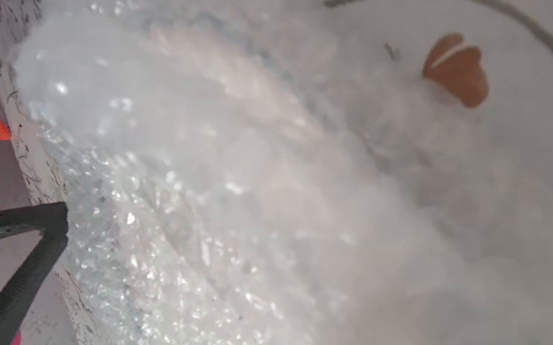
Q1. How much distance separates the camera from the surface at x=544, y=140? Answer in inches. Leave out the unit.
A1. 3.0

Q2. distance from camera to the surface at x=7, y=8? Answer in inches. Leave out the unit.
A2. 13.5

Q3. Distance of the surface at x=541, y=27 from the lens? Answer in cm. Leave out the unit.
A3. 7.2

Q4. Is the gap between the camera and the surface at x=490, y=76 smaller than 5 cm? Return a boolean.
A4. false

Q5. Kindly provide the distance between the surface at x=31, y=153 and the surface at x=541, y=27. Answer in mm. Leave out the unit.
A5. 408

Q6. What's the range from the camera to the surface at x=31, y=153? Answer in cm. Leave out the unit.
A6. 41.7

